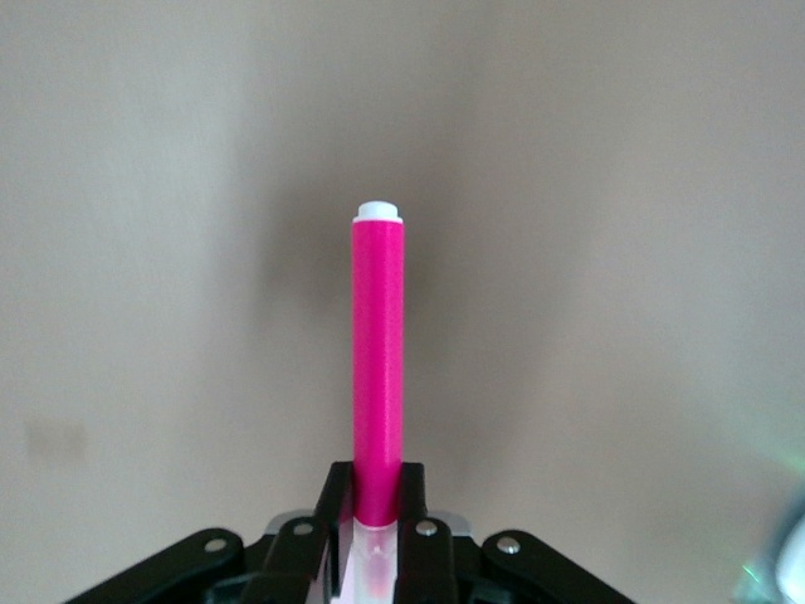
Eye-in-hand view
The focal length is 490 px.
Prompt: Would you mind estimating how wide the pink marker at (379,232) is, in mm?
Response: approximately 15 millimetres

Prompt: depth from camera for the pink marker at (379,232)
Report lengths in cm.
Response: approximately 14.6 centimetres

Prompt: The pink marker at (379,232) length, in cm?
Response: approximately 9.8 centimetres

